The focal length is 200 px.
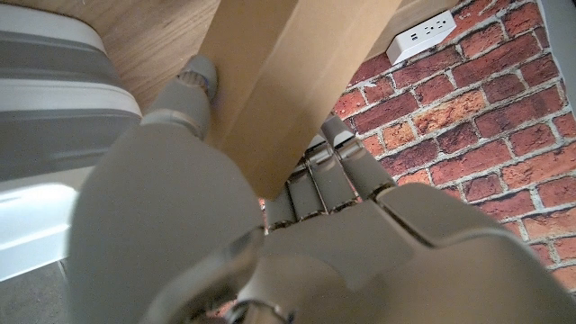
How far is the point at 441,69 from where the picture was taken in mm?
567

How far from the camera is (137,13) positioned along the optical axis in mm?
223

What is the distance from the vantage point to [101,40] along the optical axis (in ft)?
0.76

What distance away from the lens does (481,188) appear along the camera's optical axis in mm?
544

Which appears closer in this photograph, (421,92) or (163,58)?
(163,58)

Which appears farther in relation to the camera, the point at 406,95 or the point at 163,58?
the point at 406,95

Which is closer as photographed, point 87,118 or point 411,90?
point 87,118

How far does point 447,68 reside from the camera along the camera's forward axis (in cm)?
56.3

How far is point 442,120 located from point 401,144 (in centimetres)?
11.9

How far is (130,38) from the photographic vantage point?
0.25 meters

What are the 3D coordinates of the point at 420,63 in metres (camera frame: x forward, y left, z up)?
(0.581, -0.398, 0.276)

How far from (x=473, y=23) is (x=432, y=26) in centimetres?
14.9

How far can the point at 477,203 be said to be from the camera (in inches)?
21.63

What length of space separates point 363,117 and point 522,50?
41.0cm

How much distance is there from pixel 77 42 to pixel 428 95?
0.73 meters

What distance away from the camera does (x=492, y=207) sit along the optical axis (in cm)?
54.0

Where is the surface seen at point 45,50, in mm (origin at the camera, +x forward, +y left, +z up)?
(177, 210, 94)
